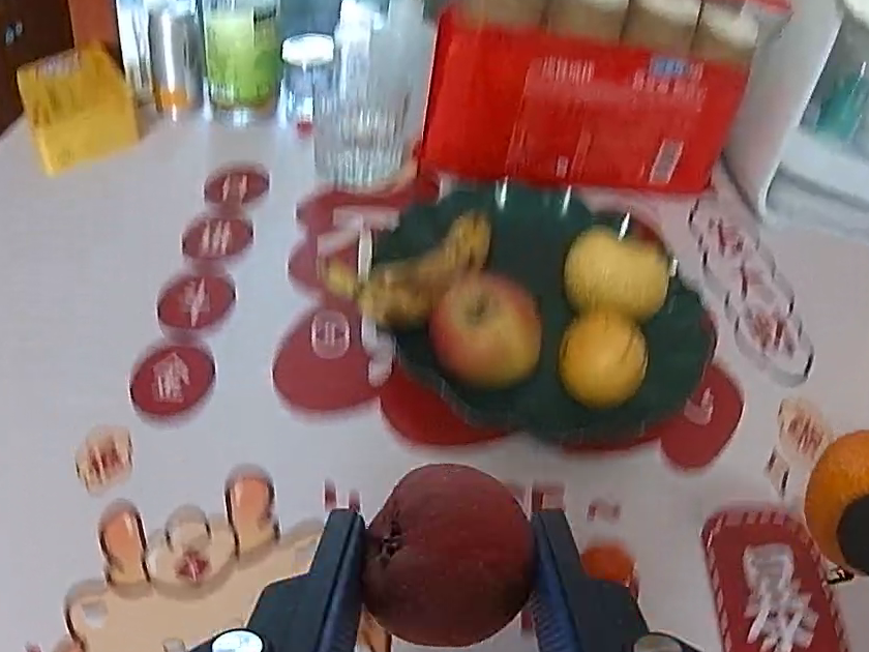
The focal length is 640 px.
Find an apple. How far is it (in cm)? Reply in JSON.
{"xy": [482, 328], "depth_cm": 35.2}
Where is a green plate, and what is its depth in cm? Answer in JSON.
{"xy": [534, 226], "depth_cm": 48.5}
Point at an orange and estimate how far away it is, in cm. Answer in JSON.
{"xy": [867, 460], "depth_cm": 12.9}
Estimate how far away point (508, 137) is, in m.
0.49
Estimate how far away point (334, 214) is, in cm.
48.6
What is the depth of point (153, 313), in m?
0.40
